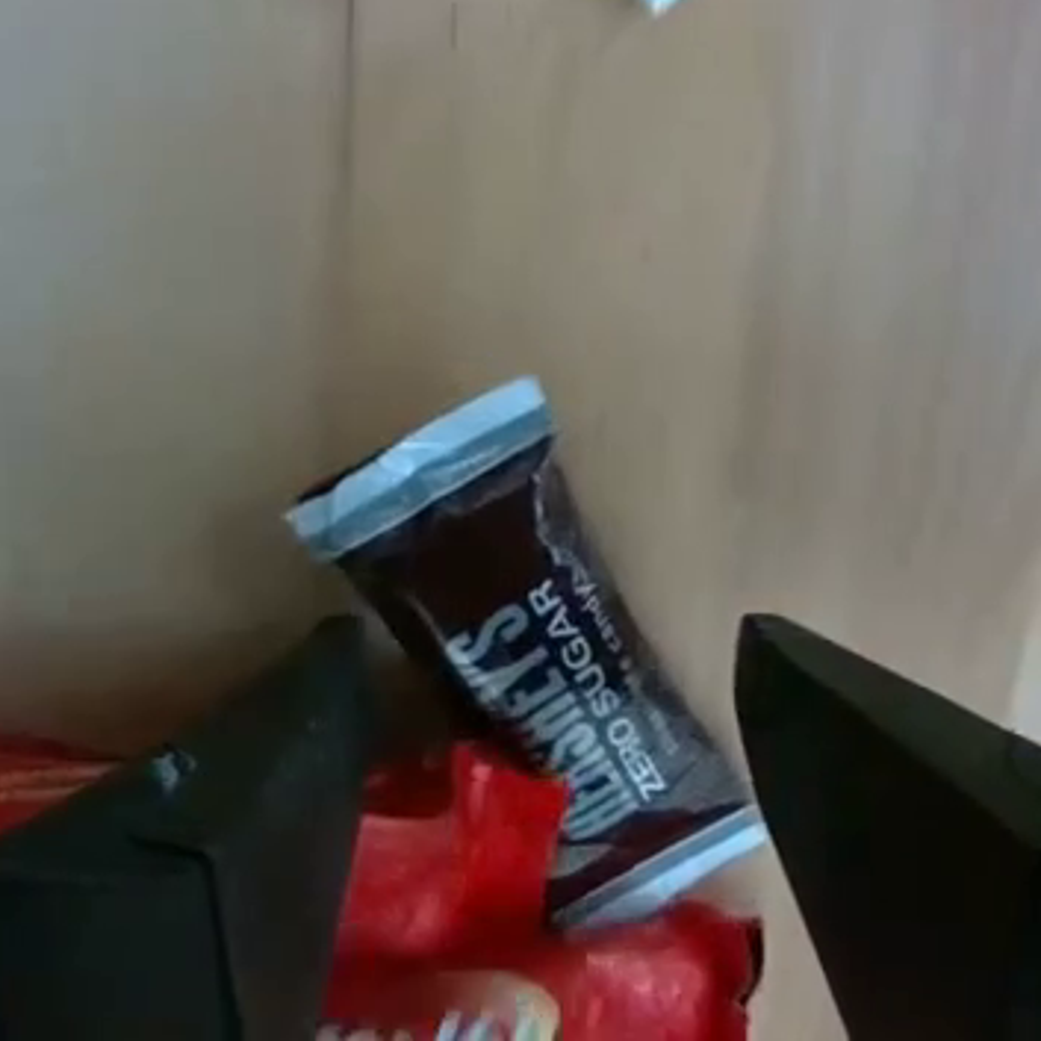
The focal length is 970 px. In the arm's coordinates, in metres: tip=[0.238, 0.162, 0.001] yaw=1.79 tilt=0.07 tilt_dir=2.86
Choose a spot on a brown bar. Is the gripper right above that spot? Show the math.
Brown bar: at (499, 582)
Spot straight below the gripper: (579, 667)
Offset right in the image: about -0.009 m
Offset up in the image: about 0.011 m
Image right, in the arm's axes = (cos(yaw), sin(yaw)) = (cos(1.79), sin(1.79)) = (-0.217, 0.976)
Image up, in the arm's axes = (-sin(yaw), cos(yaw)) = (-0.976, -0.217)
Move = offset right * image right + offset up * image up = -0.009 * (-0.217, 0.976) + 0.011 * (-0.976, -0.217) = (-0.009, -0.011) m
Goal = tip + move = (0.238, 0.162) + (-0.009, -0.011) = (0.229, 0.151) m
Distance to move = sqrt((-0.009)^2 + (-0.011)^2) = 0.014 m
Lined up (within 0.02 m)? 0.014 < 0.02, so yes
